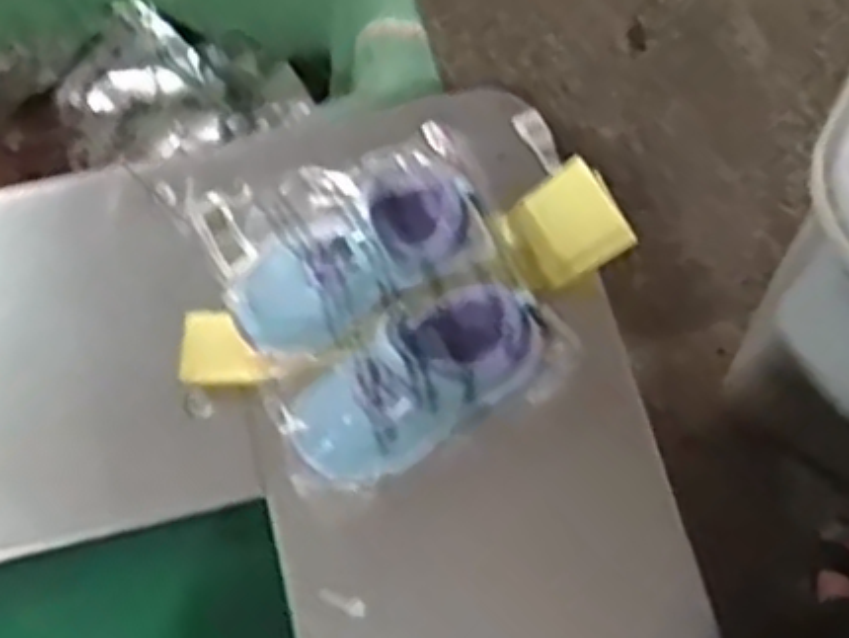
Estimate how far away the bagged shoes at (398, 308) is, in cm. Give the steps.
Edges: (187, 383), (496, 220)
Physical size ~ 21.7 cm
Size in pixels = sqrt((496 - 187)**2 + (383 - 220)**2) = 349 px
Focal length ~ 1140 px
Depth = focal length * physical size / size in pixels = 1140 * 21.7 / 349 = 70.9 cm
